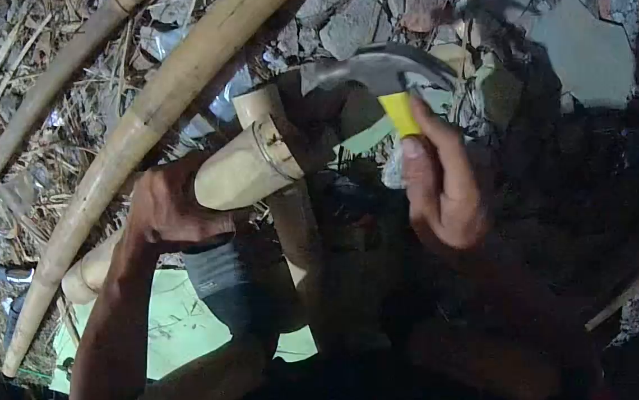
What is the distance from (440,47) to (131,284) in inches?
17.46

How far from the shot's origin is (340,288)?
52.8 cm

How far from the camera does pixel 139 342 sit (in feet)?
1.02

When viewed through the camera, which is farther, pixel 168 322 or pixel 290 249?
pixel 168 322

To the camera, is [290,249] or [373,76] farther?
[290,249]

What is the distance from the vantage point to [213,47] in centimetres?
32.2

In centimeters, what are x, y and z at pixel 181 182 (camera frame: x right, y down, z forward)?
(-14.7, -1.9, 34.9)

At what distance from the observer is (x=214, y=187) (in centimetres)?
34.2

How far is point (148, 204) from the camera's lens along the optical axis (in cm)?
33.5

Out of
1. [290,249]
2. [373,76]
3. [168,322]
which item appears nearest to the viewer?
[373,76]

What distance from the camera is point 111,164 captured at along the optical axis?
378 mm

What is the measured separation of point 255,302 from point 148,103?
33.2 centimetres

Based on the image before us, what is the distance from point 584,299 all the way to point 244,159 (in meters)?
0.78

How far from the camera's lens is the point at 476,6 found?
1.136ft

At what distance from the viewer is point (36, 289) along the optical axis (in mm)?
499

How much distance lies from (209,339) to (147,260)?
37.4 cm

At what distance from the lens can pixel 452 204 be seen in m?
0.25

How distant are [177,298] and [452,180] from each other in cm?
51.6

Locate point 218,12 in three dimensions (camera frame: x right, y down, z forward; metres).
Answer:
(-0.099, -0.195, 0.308)

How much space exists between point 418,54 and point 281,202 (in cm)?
28.1

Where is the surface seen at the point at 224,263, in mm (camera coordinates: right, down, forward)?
(-130, 88, 458)

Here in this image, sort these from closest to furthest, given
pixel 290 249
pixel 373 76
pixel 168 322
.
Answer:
pixel 373 76 → pixel 290 249 → pixel 168 322
